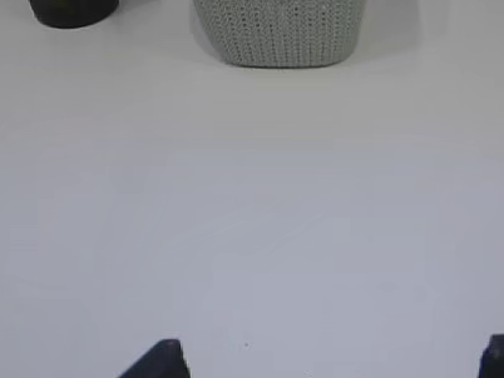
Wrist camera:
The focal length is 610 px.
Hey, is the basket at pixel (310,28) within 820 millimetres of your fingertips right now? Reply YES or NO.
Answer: YES.
